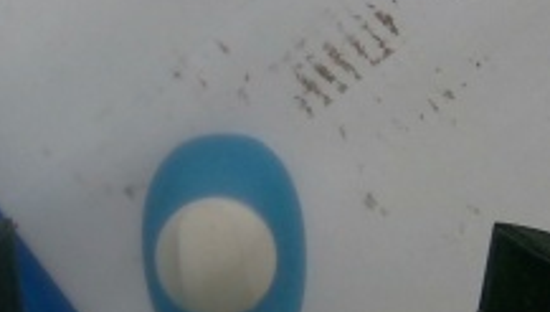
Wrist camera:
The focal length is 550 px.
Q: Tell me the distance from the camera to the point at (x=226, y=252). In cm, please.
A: 14.1
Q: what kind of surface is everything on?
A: a pale, whitish surface with brown marks
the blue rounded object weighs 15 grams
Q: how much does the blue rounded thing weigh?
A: 15 grams
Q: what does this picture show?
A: it's a blurry close-up of a blue, rounded object with an off-white circle on it, against a pale, marked surface between two dark gripper fingers.
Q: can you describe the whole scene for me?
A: a blue rounded object with an off-white circle on it sits at the bottom of the view, against a pale surface. there are brown smudges and specks scattered on the surface, including a row of short streaks near the top. dark gripper fingers show at the lower left and right edges, with a bit of darker blue by the left one.
